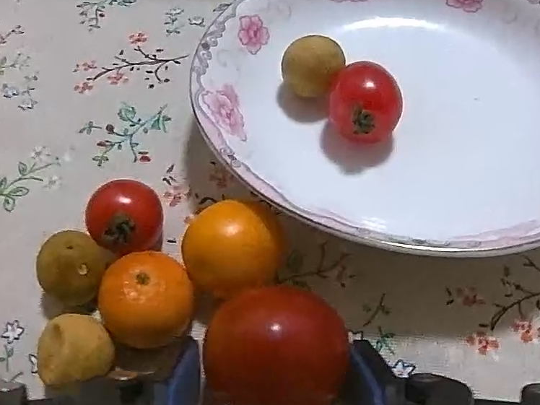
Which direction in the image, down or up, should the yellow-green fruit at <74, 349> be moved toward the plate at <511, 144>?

Up.

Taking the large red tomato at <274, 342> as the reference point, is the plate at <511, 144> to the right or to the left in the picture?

Right.

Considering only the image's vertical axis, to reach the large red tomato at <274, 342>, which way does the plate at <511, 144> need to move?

Down.

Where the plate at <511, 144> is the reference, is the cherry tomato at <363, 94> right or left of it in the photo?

Left.

